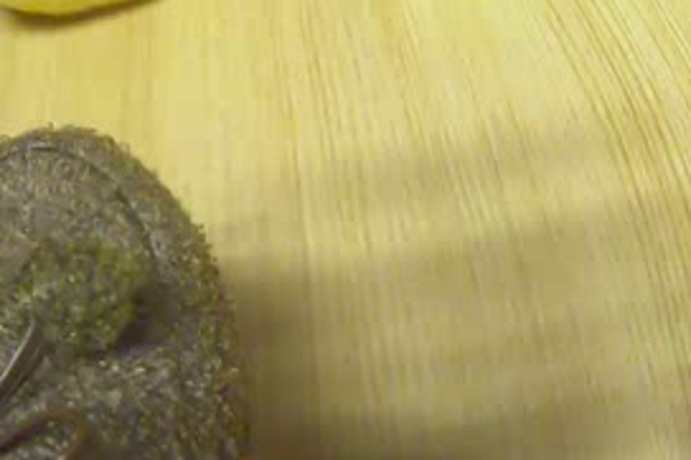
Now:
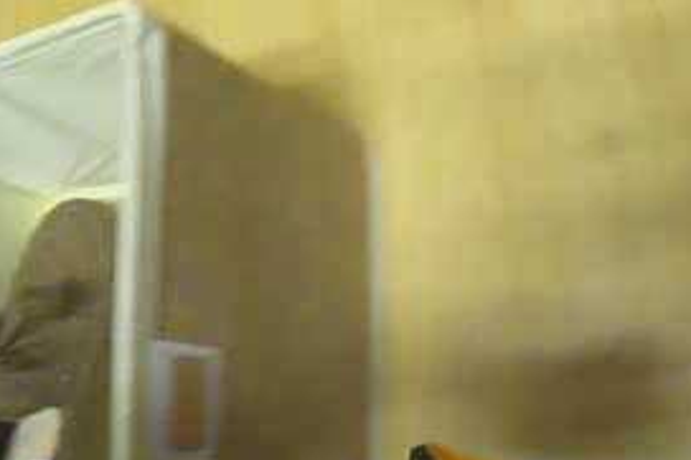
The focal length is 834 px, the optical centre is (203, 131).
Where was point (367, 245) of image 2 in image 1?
out of view
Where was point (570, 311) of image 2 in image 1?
out of view
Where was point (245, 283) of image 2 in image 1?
out of view
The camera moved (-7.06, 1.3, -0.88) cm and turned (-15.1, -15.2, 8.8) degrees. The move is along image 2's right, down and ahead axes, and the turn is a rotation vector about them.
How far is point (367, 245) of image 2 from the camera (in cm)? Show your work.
Match in image 1: out of view, so can't triangulate
Estimated depth ≈ 35.7 cm
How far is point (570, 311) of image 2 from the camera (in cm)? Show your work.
Match in image 1: out of view, so can't triangulate
Estimated depth ≈ 30.7 cm
